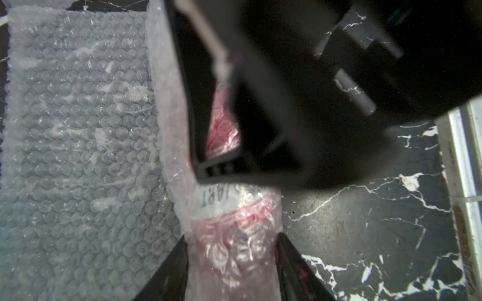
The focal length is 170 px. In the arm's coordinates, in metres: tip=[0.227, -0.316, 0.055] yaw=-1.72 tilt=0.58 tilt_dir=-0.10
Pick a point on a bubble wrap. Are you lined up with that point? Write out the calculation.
Bubble wrap: at (91, 227)
Where the gripper would land: (237, 218)
Error right in the picture ≈ -0.121 m
Error up in the picture ≈ -0.008 m
Picture right, in the arm's axes = (cos(yaw), sin(yaw)) = (cos(-1.72), sin(-1.72)) = (-0.149, -0.989)
Picture up, in the arm's axes = (-sin(yaw), cos(yaw)) = (0.989, -0.149)
Move = error right · picture right + error up · picture up = -0.121 · (-0.149, -0.989) + (-0.008) · (0.989, -0.149) = (0.010, 0.121) m
Goal = tip + move = (0.227, -0.316) + (0.010, 0.121) = (0.237, -0.195) m
Distance to move = √(0.010² + 0.121²) = 0.121 m
Lined up (within 0.02 m)? 0.121 ≥ 0.02, so no
